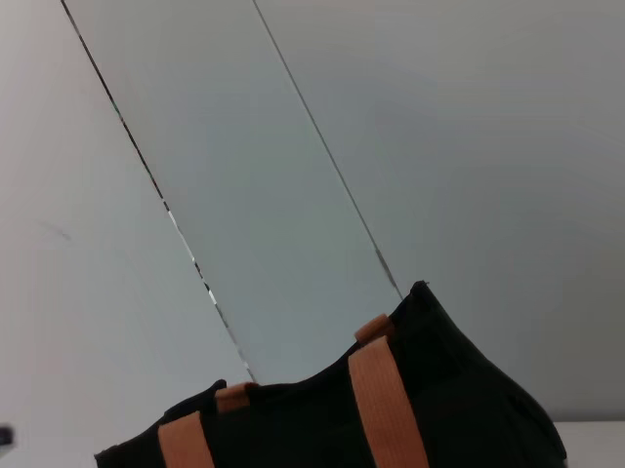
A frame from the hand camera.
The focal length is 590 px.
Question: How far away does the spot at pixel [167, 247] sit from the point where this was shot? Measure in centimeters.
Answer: Approximately 88.4 centimeters.

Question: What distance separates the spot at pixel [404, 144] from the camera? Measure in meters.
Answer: Approximately 0.567 meters.

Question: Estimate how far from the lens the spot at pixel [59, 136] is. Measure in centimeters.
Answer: Approximately 83.9 centimeters.

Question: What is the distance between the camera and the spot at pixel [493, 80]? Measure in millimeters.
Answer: Approximately 490 millimeters.

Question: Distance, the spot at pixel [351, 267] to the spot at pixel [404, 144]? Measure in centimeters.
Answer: Approximately 16.5 centimeters.

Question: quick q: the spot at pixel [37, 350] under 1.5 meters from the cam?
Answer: Yes.

